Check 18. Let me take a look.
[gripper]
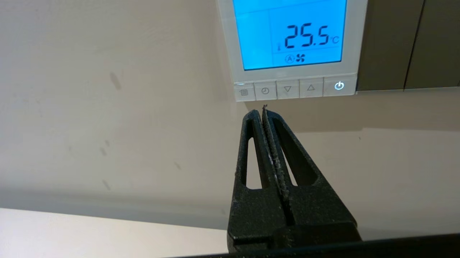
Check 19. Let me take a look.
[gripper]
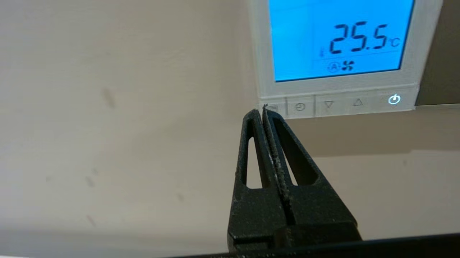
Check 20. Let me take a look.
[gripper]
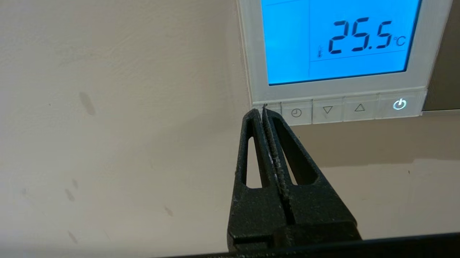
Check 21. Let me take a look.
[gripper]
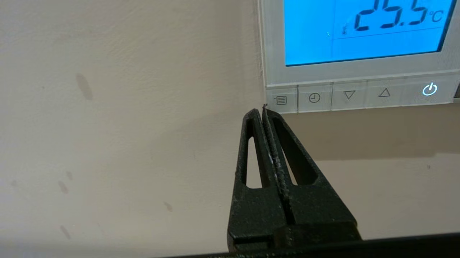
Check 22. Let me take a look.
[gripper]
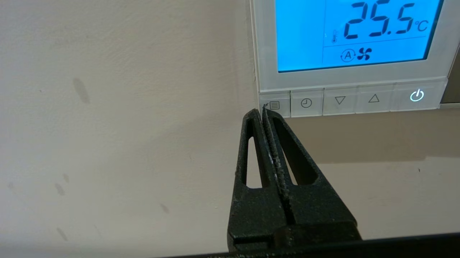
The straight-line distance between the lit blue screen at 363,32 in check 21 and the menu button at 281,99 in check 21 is 43 millimeters.
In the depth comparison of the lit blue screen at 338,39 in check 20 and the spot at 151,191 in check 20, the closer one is the lit blue screen at 338,39 in check 20.
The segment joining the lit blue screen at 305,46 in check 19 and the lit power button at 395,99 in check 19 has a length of 55 millimeters.
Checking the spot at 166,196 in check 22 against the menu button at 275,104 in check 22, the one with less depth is the menu button at 275,104 in check 22.
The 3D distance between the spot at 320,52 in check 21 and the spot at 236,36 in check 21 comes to 41 millimeters.
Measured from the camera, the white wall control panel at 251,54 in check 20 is 107 millimeters away.
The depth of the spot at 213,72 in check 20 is 130 millimeters.
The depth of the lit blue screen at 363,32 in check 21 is 92 millimeters.
